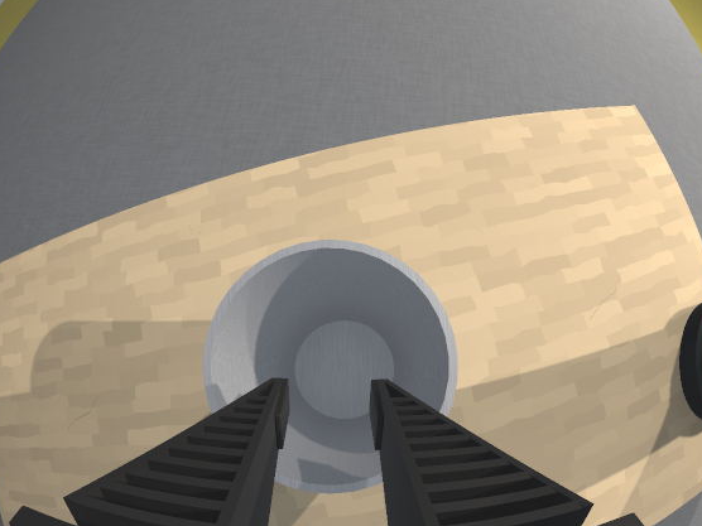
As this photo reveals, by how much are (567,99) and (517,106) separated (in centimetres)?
5.2

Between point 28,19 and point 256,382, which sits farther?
point 28,19

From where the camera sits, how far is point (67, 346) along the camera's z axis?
210 millimetres

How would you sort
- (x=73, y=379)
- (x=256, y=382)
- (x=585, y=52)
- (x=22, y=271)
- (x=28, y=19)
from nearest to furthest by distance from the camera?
(x=256, y=382) < (x=73, y=379) < (x=22, y=271) < (x=585, y=52) < (x=28, y=19)

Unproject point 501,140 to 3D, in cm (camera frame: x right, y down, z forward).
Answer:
(10.4, -8.4, 23.7)

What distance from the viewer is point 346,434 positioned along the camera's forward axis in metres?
0.159

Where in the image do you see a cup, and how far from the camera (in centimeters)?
[330,352], 19.8 centimeters

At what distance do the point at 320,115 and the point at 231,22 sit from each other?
160mm

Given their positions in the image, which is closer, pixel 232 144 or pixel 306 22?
pixel 232 144

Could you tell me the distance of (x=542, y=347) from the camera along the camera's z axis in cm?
19.6

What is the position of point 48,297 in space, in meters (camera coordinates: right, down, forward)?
(-0.230, 0.024, 0.222)

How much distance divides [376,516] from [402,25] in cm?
35.8

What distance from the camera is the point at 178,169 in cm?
24.7

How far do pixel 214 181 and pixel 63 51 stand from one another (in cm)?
34.7

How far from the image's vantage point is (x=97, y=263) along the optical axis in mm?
227

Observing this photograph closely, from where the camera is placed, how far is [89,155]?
0.854ft

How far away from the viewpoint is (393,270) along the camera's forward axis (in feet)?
0.419

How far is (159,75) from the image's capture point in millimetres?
281
